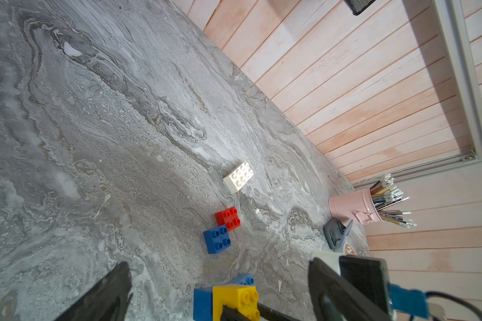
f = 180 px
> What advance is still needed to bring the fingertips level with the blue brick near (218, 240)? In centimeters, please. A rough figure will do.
13 cm
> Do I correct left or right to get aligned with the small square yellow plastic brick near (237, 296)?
right
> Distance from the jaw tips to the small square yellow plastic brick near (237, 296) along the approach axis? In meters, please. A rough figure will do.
0.04 m
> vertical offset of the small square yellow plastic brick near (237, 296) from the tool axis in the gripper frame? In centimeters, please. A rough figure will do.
10 cm down
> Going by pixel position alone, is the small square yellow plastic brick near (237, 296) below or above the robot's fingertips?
below
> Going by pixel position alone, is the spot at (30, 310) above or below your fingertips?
below
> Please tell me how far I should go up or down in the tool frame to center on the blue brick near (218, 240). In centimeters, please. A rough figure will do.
12 cm down
